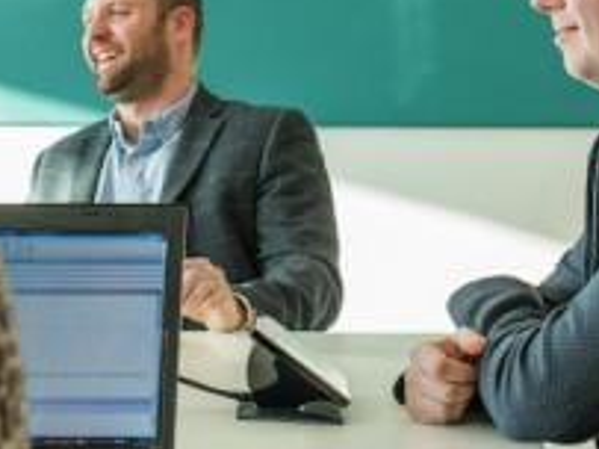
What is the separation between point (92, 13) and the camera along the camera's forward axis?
3.47 m

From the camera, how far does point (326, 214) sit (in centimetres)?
327

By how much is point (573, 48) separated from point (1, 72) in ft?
8.92

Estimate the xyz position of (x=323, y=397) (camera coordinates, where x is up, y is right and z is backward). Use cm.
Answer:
(-19, 3, -207)

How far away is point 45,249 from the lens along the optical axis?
179cm

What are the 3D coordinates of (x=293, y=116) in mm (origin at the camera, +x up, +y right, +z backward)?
(194, -10, -3319)

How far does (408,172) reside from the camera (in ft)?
15.1

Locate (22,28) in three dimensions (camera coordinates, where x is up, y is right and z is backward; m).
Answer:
(0.49, -0.69, -4.68)

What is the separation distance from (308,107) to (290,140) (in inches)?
52.0

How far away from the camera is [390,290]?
15.2ft

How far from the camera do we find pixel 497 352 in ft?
6.40

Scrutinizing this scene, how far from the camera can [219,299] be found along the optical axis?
8.86 feet

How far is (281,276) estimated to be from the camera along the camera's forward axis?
3122mm

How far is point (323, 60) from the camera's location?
15.0 feet

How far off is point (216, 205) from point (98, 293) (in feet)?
4.86
